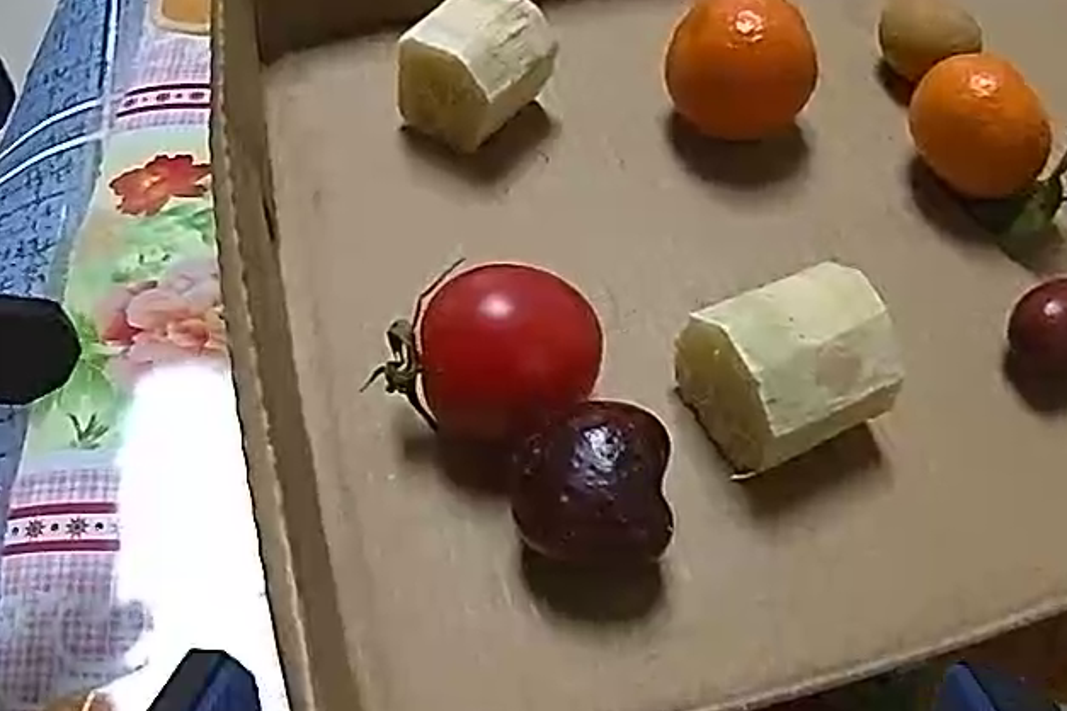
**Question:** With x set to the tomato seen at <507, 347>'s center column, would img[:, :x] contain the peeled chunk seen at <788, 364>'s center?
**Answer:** no

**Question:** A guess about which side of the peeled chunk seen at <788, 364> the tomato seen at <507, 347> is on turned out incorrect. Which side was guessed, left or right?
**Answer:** right

